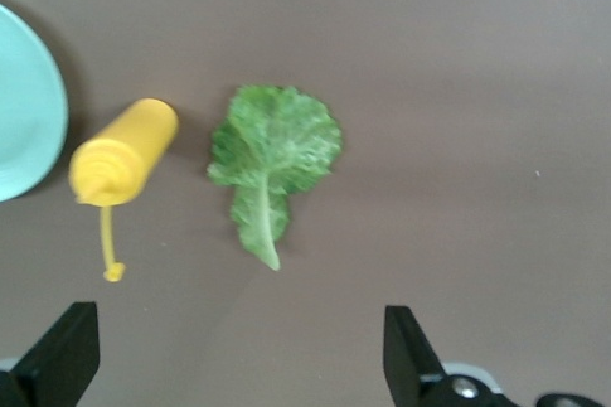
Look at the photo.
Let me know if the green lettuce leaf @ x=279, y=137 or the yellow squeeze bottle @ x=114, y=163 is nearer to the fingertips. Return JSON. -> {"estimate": "yellow squeeze bottle"}
